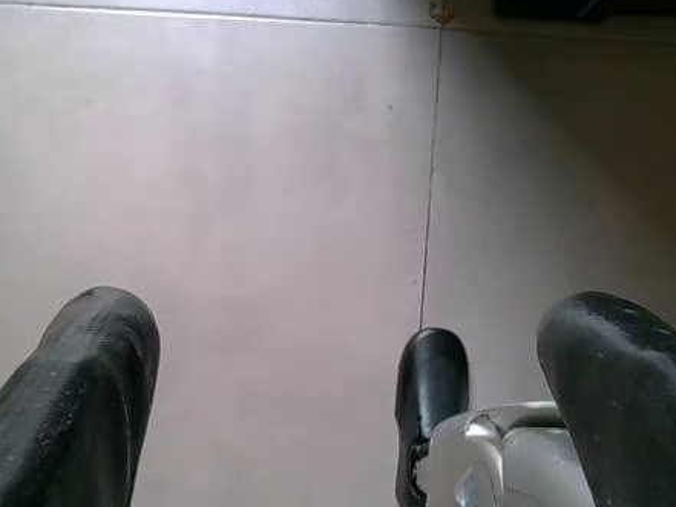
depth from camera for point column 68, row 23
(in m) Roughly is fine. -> Roughly 0.60 m
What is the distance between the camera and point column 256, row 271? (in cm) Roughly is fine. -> Roughly 59 cm
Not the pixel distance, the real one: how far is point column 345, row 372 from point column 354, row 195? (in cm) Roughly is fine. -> Roughly 17 cm
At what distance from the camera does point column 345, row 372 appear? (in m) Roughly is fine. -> Roughly 0.59 m
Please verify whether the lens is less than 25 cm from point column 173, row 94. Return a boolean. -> False
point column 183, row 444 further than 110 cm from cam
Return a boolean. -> False
